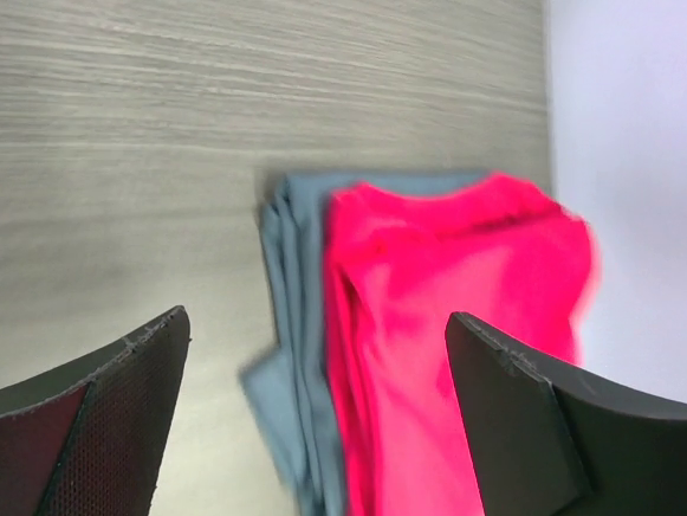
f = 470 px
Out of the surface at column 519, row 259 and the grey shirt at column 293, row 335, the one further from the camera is the surface at column 519, row 259.
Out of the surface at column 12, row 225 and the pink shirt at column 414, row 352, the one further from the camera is the pink shirt at column 414, row 352.
